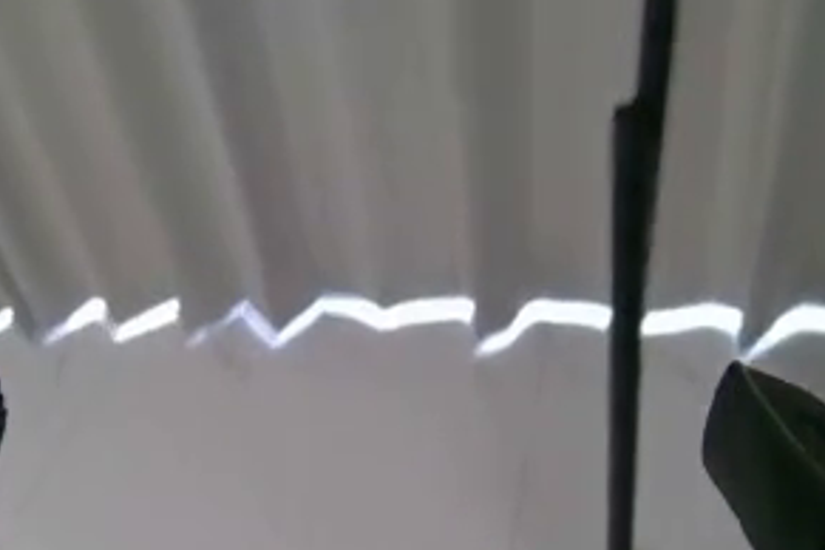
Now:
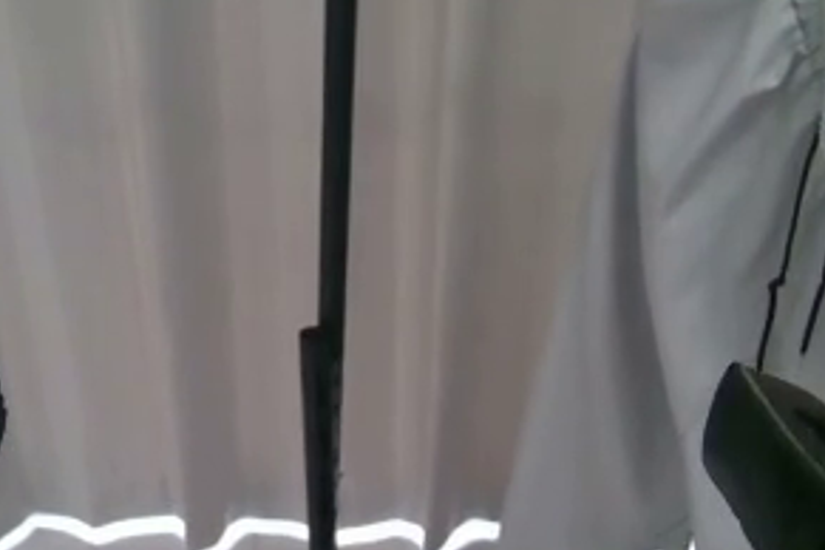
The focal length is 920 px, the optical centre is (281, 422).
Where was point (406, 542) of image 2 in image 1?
[717, 332]
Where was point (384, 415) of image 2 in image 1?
[705, 192]
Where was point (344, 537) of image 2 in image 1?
[649, 329]
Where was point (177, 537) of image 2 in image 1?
[465, 323]
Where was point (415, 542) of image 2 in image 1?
[728, 332]
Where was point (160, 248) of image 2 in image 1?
[453, 10]
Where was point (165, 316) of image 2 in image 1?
[458, 88]
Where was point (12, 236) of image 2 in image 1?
[296, 9]
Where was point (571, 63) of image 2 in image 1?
out of view
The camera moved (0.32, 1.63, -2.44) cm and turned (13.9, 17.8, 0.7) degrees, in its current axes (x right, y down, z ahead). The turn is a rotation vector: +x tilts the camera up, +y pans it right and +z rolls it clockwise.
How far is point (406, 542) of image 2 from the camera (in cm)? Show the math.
In image 1: (717, 332)
Lens distortion: small
Corrected for the turn = (717, 332) rotated by (-13.9, -17.8, -0.7) degrees = (404, 553)
Parallax in y = 553 - 542 = 11 px
Pixels from centre = 553 - 422 = 131 px
Depth = (focal length * move down - pixels from centre * move ahead) / parallax = (920 * 1.63 - 131 * (-2.44)) / 11 = (1499.6 - (-319.64)) / 11 = 1819.24 / 11 = 165.4 cm
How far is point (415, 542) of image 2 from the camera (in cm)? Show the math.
In image 1: (728, 332)
Lens distortion: small
Corrected for the turn = (728, 332) rotated by (-13.9, -17.8, -0.7) degrees = (413, 553)
Parallax in y = 553 - 542 = 11 px
Pixels from centre = 553 - 422 = 131 px
Depth = (focal length * move down - pixels from centre * move ahead) / parallax = (920 * 1.63 - 131 * (-2.44)) / 11 = (1499.6 - (-319.64)) / 11 = 1819.24 / 11 = 165.4 cm
